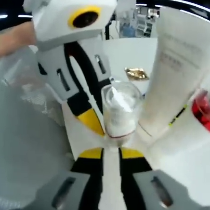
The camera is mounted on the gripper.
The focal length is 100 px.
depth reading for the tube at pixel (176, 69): 0.064 metres
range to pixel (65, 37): 0.075 metres
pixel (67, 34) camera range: 0.071 metres
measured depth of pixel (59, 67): 0.094 metres
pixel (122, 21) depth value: 2.957 metres
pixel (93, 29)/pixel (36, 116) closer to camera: pixel (93, 29)
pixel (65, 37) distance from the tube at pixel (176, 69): 0.103 metres
